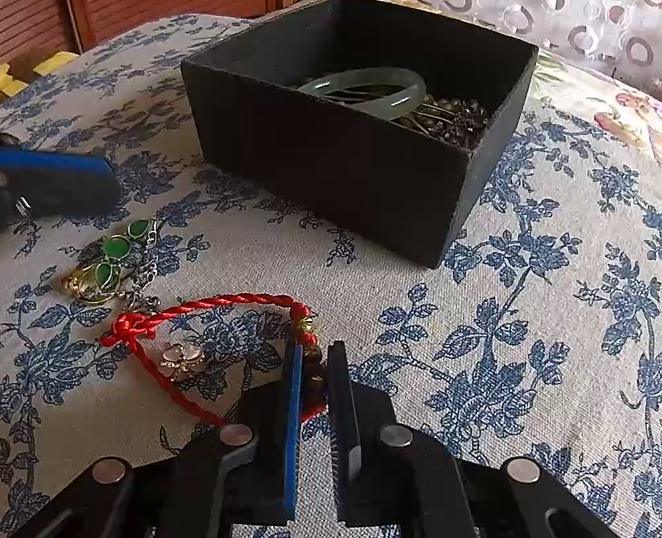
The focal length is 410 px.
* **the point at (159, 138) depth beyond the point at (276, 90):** 3.1 inches
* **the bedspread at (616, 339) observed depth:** 5.2 inches
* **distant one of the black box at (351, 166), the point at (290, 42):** the point at (290, 42)
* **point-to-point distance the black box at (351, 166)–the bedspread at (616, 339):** 4.9 inches
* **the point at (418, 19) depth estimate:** 7.7 inches
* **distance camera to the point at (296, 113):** 5.3 inches
